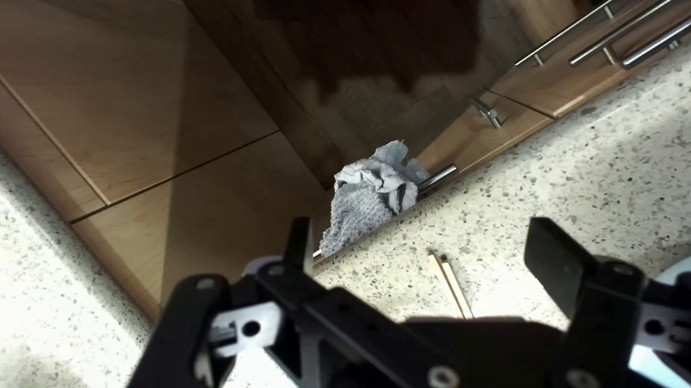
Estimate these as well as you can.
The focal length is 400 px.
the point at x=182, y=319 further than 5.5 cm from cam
yes
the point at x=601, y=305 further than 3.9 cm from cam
yes
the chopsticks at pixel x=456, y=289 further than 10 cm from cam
yes
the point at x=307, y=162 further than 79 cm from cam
yes
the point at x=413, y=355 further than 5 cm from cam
yes
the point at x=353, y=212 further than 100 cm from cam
no
